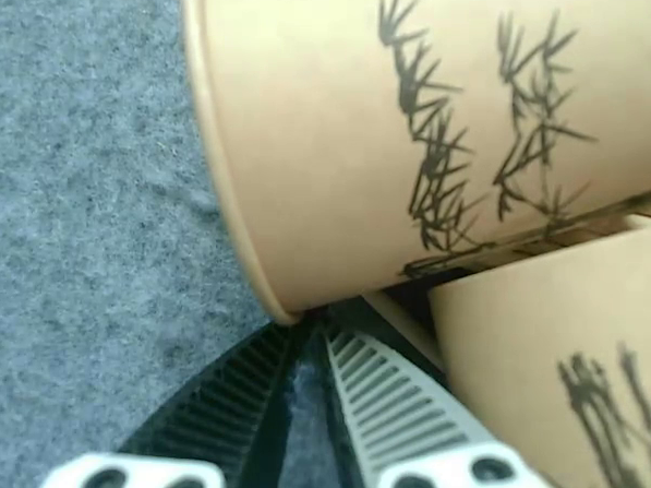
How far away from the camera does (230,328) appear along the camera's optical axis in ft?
0.45

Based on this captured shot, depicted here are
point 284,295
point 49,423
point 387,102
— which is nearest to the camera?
point 387,102

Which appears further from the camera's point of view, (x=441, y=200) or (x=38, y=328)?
(x=38, y=328)

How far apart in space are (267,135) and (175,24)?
96mm

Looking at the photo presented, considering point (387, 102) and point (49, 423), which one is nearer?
point (387, 102)

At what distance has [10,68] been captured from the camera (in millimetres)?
154

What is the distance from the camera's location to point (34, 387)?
0.14 metres

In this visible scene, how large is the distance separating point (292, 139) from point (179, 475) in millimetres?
53

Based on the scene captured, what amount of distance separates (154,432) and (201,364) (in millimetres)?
51

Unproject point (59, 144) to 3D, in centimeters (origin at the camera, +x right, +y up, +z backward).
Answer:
(-8.0, 3.0, -14.9)

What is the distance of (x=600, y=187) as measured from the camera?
0.277 feet

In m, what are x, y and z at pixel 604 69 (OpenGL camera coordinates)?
(0.043, 0.027, -0.075)

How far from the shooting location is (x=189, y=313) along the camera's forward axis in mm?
140

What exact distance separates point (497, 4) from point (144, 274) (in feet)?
0.37

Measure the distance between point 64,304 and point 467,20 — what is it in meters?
0.13

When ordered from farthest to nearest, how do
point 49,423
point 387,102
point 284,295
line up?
point 49,423 > point 284,295 > point 387,102

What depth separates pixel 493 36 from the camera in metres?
0.07

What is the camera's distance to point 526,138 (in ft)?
0.25

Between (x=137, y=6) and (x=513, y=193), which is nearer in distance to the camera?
(x=513, y=193)

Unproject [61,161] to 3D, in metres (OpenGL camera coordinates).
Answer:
(-0.079, 0.025, -0.149)

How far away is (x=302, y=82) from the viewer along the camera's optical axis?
0.238ft

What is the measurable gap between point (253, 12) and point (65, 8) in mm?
112

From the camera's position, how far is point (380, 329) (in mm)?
129
